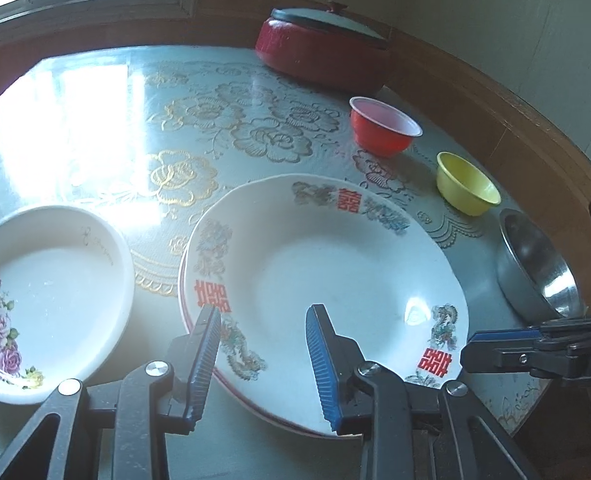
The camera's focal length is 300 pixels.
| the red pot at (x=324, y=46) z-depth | 51 centimeters |
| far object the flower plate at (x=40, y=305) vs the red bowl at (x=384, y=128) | the red bowl |
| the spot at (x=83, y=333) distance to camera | 14 centimeters |
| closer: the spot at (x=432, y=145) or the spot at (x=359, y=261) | the spot at (x=359, y=261) |
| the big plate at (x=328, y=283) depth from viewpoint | 22 centimeters |
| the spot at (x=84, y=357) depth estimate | 13 centimeters |
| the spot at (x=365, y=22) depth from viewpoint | 130 centimeters |
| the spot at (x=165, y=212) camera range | 24 centimeters |
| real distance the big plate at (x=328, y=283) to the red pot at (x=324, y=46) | 52 centimeters |
